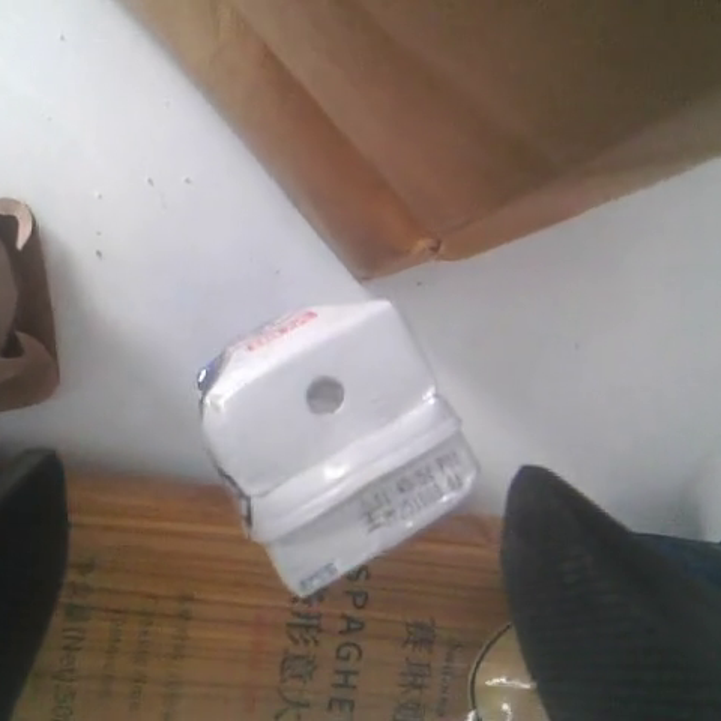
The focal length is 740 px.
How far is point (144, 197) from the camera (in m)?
0.248
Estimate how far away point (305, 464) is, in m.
0.141
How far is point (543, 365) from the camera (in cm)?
25.7
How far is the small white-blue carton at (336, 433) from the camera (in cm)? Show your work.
Real span ≈ 4.4 cm
Opposite edges: (235, 489), (433, 380)
Apparent span = sqrt((433 - 235)^2 + (489 - 380)^2) = 226 px
Distance = focal length * real span / apparent span = 740 * 4.4 / 226 = 14.4 cm
